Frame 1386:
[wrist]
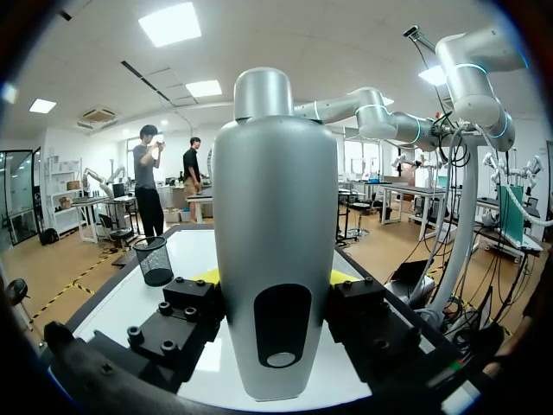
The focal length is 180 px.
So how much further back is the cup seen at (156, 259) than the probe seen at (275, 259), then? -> 0.25 m
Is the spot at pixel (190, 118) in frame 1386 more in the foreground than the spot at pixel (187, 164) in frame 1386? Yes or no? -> no
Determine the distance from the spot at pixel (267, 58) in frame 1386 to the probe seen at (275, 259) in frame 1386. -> 2.80 m
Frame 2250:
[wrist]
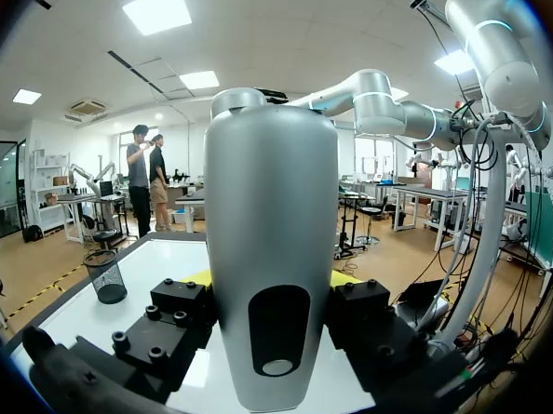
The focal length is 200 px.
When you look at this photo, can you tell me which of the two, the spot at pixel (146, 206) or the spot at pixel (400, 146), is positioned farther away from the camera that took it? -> the spot at pixel (400, 146)
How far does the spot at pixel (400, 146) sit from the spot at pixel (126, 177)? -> 8.16 m
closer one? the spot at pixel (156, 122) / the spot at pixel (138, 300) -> the spot at pixel (138, 300)
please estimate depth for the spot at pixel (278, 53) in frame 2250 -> 2.06 m
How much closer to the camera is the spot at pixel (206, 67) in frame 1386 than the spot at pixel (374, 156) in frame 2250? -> 2.86 m
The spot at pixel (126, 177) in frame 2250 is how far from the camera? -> 4.64 m
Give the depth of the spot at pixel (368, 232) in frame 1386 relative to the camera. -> 2.77 m
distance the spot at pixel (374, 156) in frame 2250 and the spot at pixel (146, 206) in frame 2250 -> 5.37 m
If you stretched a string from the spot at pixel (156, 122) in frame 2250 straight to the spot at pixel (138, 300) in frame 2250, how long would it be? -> 5.60 m
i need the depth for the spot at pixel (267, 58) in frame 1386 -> 1.97 m
